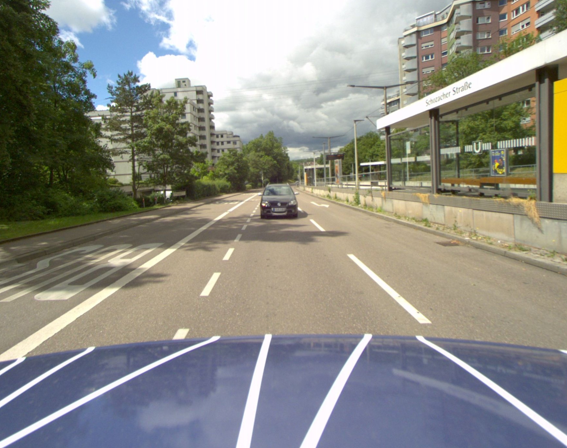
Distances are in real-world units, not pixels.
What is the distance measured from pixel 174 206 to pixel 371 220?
50.6ft

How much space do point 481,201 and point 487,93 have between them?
8.66 feet

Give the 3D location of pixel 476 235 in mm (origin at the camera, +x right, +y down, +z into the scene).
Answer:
(4531, 234, 7353)

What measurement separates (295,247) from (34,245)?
24.7 feet

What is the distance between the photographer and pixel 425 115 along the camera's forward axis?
8.86 meters

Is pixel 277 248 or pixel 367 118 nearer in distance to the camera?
pixel 277 248

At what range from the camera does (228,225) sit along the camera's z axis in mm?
11853

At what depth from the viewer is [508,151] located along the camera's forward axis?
6249 mm

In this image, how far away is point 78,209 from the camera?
56.2 ft

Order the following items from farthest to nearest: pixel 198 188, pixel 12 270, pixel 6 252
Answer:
pixel 198 188 → pixel 6 252 → pixel 12 270

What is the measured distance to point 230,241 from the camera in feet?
28.2

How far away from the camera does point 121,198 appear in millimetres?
19337

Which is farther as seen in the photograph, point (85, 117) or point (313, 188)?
point (313, 188)

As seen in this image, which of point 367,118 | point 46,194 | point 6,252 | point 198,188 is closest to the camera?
point 6,252

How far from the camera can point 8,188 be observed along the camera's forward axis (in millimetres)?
15990

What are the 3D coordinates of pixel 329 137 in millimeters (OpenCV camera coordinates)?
(8344, -16303, 54322)

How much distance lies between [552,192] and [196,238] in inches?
338

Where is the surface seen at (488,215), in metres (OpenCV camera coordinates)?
(4.55, -0.23, 6.88)

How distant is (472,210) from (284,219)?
24.3 ft

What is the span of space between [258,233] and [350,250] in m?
3.62

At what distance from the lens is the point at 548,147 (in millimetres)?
5272

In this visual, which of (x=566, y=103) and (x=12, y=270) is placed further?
(x=12, y=270)

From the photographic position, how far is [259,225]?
11.8 m
